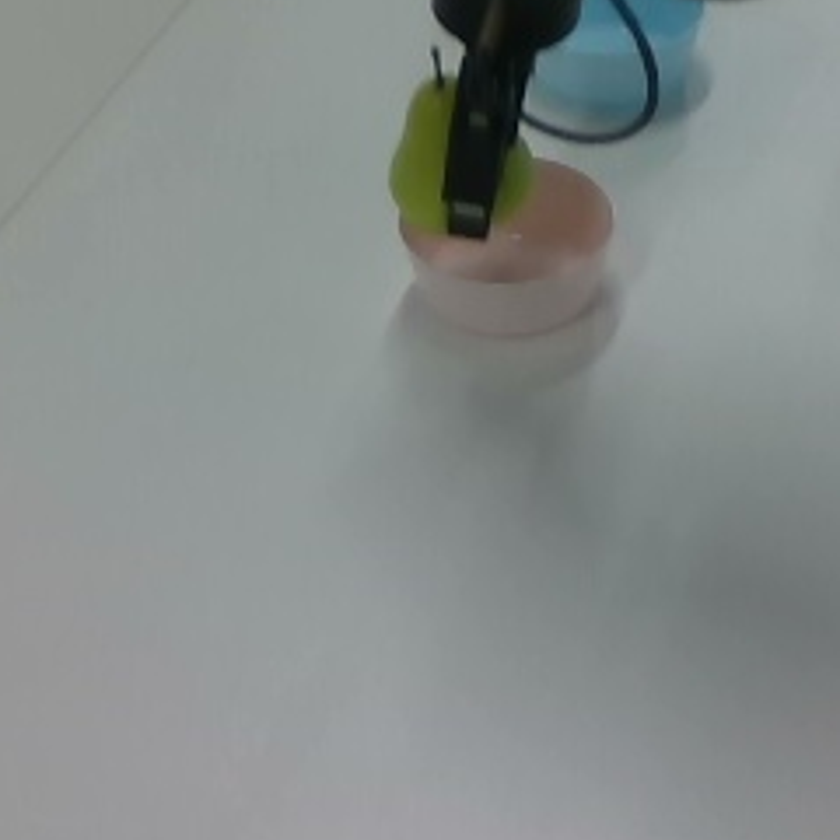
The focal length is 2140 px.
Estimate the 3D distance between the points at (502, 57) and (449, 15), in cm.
3.2
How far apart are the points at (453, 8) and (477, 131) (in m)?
0.060
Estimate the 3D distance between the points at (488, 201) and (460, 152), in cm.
3.3
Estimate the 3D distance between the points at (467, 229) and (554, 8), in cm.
13.7
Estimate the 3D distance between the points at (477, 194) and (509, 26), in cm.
9.0
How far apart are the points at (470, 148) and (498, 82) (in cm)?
3.7
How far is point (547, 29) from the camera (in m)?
1.022
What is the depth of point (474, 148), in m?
1.030
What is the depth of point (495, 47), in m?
1.024
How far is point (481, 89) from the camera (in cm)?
104.0
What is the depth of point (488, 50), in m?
1.026
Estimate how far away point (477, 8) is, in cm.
101.3
